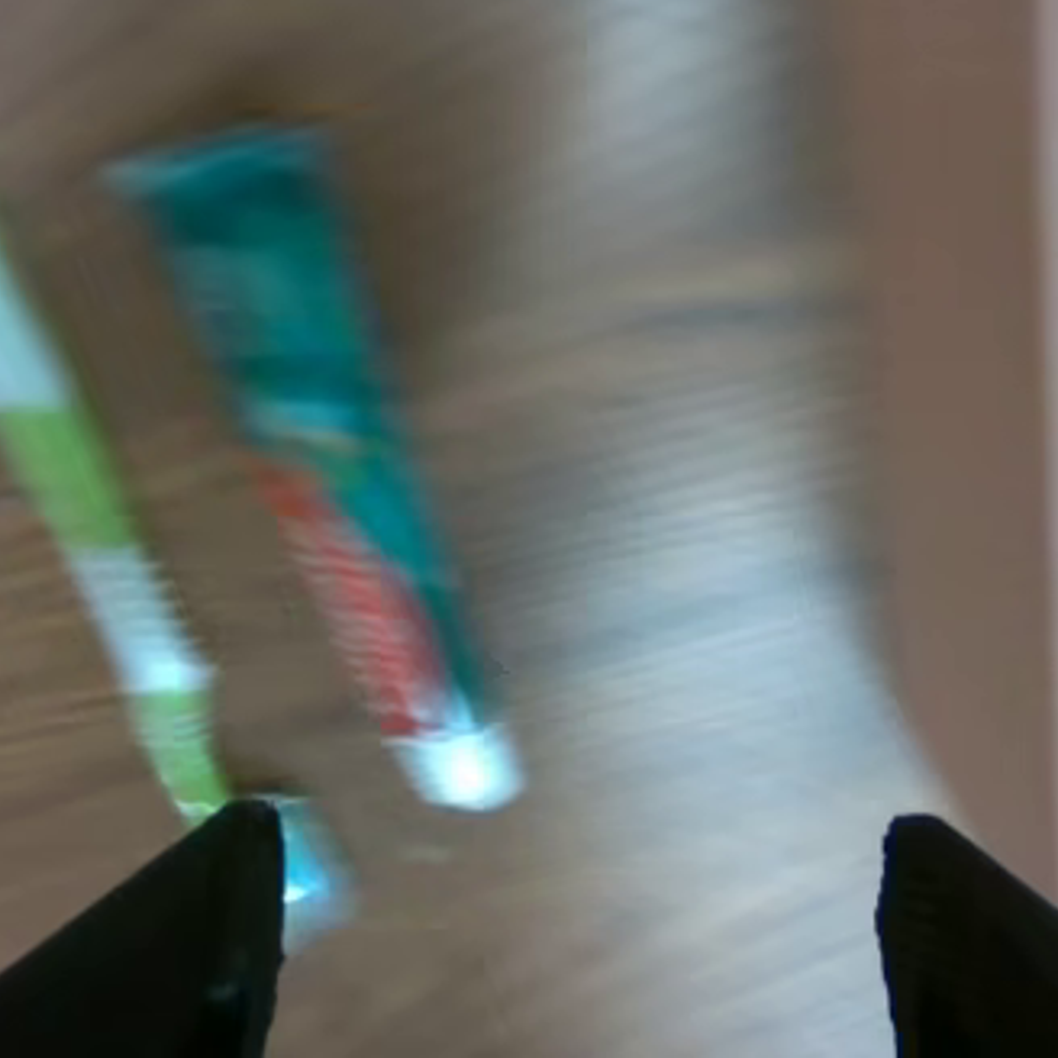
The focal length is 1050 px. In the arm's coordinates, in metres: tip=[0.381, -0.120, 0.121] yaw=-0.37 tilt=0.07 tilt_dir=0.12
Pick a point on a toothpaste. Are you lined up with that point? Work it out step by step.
Toothpaste: at (314, 495)
Spot straight below the gripper: (550, 387)
Error right in the picture: about -0.045 m
Error up in the picture: about -0.015 m
Picture right, in the arm's axes = (cos(yaw), sin(yaw)) = (cos(-0.37), sin(-0.37)) = (0.932, -0.362)
Picture up, in the arm's axes = (-sin(yaw), cos(yaw)) = (0.362, 0.932)
Move = error right * picture right + error up * picture up = -0.045 * (0.932, -0.362) + (-0.015) * (0.362, 0.932) = (-0.047, 0.002) m
Goal = tip + move = (0.381, -0.120) + (-0.047, 0.002) = (0.334, -0.118) m
Length of the move = sqrt((-0.047)^2 + 0.002^2) = 0.047 m
Lined up (within 0.02 m)? 0.047 >= 0.02, so no
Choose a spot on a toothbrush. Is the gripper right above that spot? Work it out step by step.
Toothbrush: at (40, 449)
Spot straight below the gripper: (550, 387)
Error right in the picture: about -0.103 m
Error up in the picture: about -0.012 m
Picture right, in the arm's axes = (cos(yaw), sin(yaw)) = (cos(-0.37), sin(-0.37)) = (0.932, -0.362)
Picture up, in the arm's axes = (-sin(yaw), cos(yaw)) = (0.362, 0.932)
Move = error right * picture right + error up * picture up = -0.103 * (0.932, -0.362) + (-0.012) * (0.362, 0.932) = (-0.100, 0.026) m
Goal = tip + move = (0.381, -0.120) + (-0.100, 0.026) = (0.281, -0.094) m
Length of the move = sqrt((-0.100)^2 + 0.026^2) = 0.103 m
Lined up (within 0.02 m)? 0.103 >= 0.02, so no
